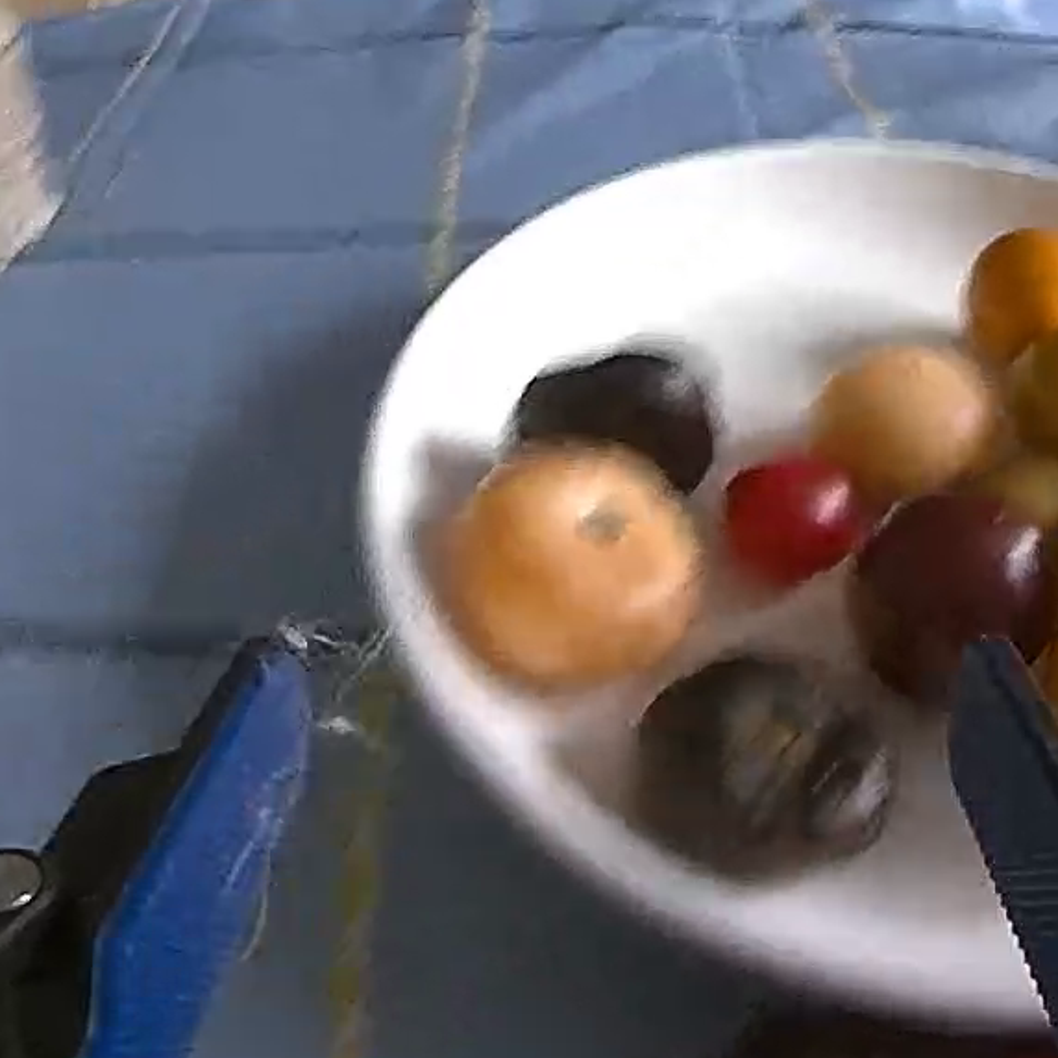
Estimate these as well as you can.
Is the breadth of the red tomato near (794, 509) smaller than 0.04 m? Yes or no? Yes.
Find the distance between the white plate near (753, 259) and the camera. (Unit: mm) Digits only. 318
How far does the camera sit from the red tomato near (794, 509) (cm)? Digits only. 22.6
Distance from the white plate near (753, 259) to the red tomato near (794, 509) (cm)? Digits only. 10.9
